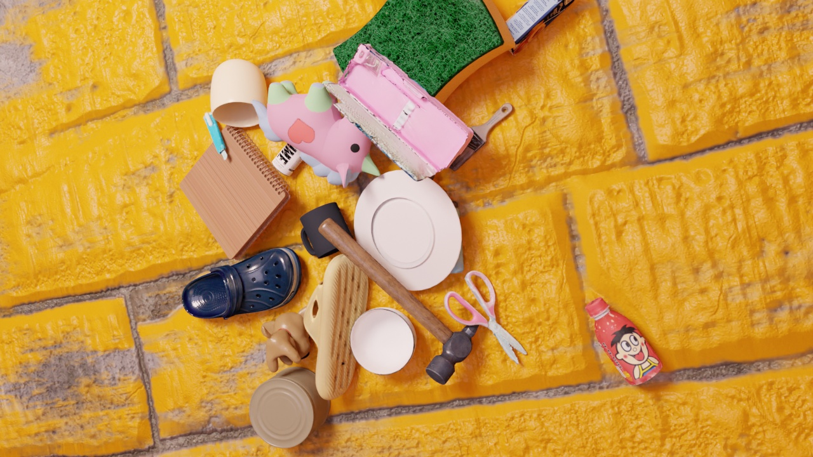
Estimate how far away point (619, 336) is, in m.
0.88
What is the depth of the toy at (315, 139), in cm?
97.5
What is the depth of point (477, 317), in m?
0.96
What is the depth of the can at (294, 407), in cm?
105.1
